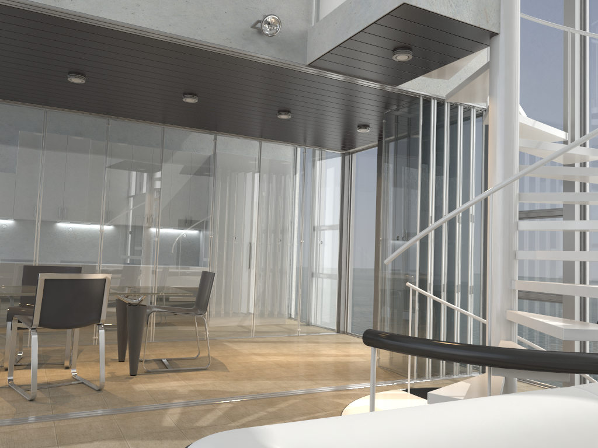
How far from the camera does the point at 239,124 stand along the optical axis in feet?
20.8

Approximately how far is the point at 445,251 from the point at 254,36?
2.64m

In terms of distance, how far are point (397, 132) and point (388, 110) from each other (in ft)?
1.25

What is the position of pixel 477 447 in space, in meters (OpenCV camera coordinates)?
(0.44, 0.55, 1.28)

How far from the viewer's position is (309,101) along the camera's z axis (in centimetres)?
531

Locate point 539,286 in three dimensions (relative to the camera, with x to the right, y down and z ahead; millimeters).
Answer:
(1485, 388, 3200)

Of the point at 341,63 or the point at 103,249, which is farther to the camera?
the point at 103,249

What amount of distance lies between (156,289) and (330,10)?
307cm

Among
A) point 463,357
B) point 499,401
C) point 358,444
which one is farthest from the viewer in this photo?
point 463,357

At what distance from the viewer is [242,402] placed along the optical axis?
3874mm

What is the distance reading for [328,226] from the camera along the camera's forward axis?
7.57m

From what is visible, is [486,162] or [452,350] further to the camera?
[486,162]

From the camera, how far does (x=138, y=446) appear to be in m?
2.94

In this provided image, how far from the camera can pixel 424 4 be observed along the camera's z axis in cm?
327

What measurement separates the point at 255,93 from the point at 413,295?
8.12 feet

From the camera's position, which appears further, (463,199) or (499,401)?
(463,199)

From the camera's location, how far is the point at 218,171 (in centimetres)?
677

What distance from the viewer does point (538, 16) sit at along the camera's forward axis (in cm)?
501

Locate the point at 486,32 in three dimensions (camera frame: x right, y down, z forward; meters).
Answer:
(1.29, -1.32, 3.57)

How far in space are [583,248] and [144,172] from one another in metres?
4.83

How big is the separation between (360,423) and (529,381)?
424 centimetres

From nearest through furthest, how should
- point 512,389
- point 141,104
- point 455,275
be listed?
point 512,389
point 455,275
point 141,104

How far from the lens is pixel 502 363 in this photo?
2.48 m
